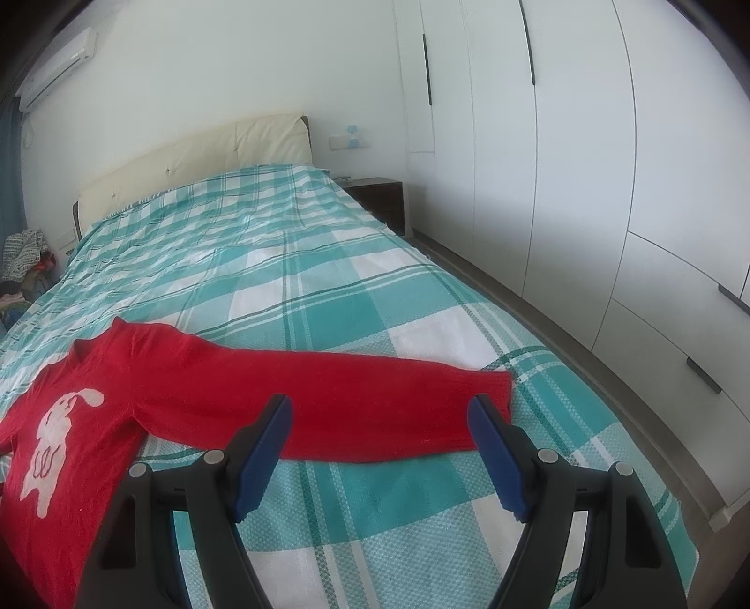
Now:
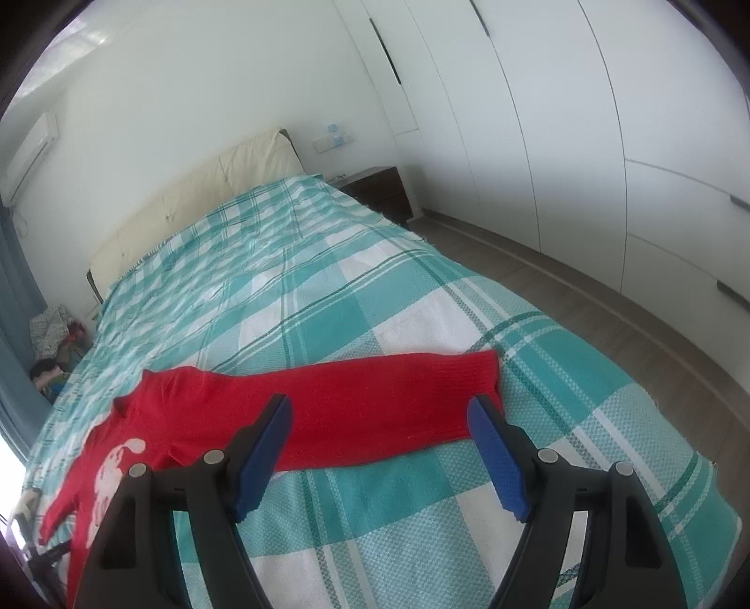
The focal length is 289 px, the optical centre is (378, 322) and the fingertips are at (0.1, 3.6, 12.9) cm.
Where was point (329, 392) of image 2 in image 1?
[337, 384]
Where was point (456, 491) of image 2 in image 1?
[471, 497]
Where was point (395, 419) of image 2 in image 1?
[410, 422]
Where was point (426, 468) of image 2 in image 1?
[441, 473]
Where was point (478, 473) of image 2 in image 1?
[489, 482]
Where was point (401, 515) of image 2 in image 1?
[415, 517]
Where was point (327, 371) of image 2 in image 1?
[336, 361]
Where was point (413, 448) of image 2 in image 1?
[427, 452]
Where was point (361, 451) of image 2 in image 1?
[370, 449]
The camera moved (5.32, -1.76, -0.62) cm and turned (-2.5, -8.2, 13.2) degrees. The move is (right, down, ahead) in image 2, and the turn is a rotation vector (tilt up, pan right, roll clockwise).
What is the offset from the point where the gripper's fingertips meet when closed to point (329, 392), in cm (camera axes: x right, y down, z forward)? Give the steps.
Same point in image 1: (337, 384)
Lens distortion: small
With the camera's turn undone = (337, 384) rotated by (2.5, 8.2, -13.2) degrees = (392, 374)
Disparity in x = 392 - 329 = 63 px
Pixels from centre = 392 - 378 = 14 px
Depth = (focal length * move right - pixels from centre * move ahead) / disparity = (289 * 5.32 - 14 * (-0.62)) / 63 = (1537.48 - (-8.68)) / 63 = 1546.16 / 63 = 24.5 cm
Right of the camera ≈ -4.3 cm
Down from the camera ≈ 6.1 cm
From the fingertips = (right, down, depth) - fingertips = (-4.3, 6.1, 24.5) - (0.1, 3.6, 12.9) = (-4.4, 2.5, 11.6) cm
Would closing now pinch that exact spot? no
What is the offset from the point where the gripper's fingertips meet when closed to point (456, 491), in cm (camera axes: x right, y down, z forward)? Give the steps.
Same point in image 1: (471, 497)
Lens distortion: too large to triangulate
Depth by eye ≈ 14.5 cm
Right of the camera ≈ 4.6 cm
Down from the camera ≈ 10.0 cm
From the fingertips = (right, down, depth) - fingertips = (4.6, 10.0, 14.5) - (0.1, 3.6, 12.9) = (4.5, 6.4, 1.6) cm
Would closing now pinch that exact spot? no
